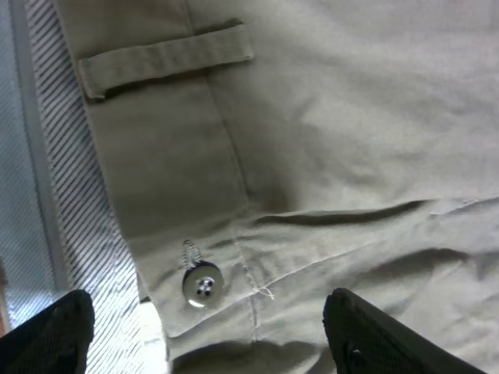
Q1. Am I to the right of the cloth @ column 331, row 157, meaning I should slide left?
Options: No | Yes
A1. No

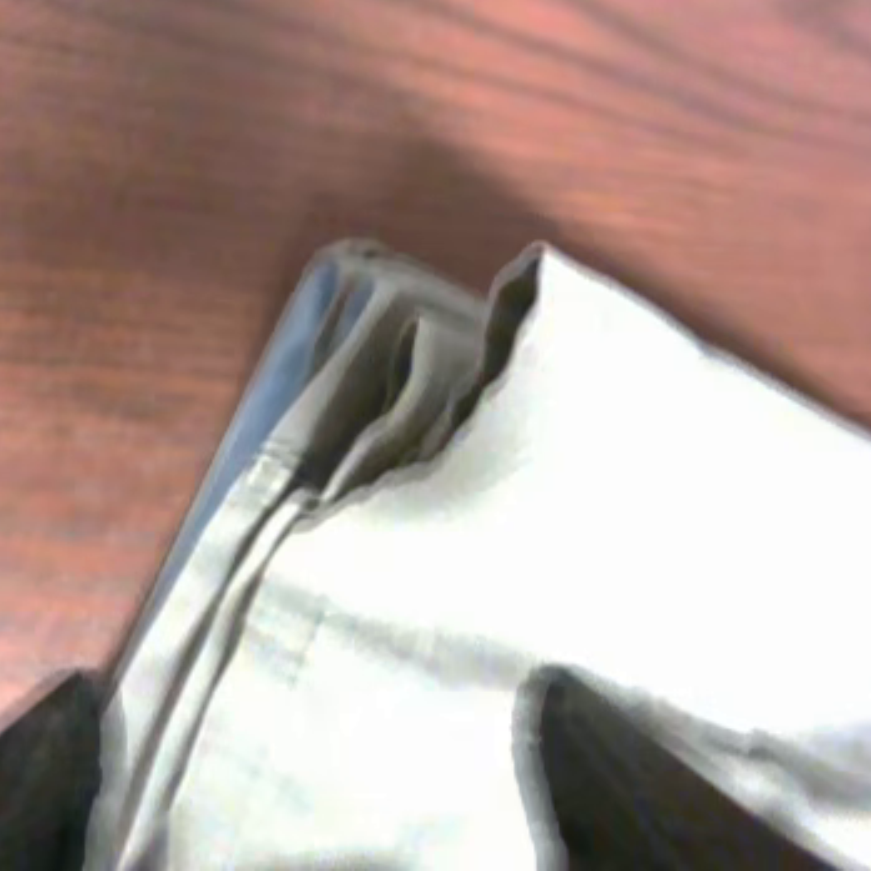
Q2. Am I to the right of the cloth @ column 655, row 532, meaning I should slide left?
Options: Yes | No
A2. No

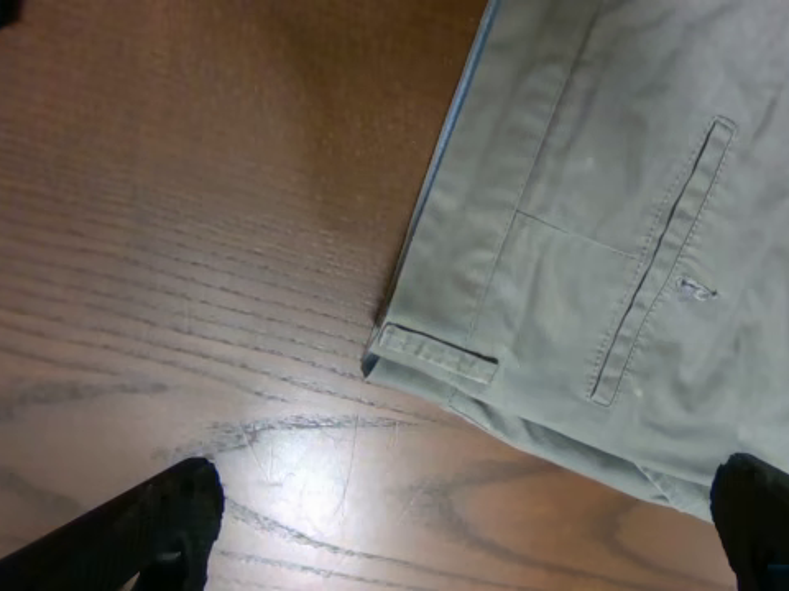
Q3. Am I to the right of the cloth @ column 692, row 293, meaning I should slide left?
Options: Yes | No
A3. No

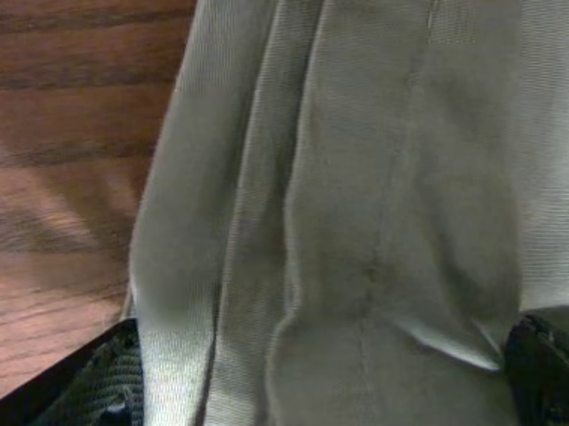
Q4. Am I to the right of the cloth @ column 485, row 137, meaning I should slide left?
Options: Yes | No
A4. No

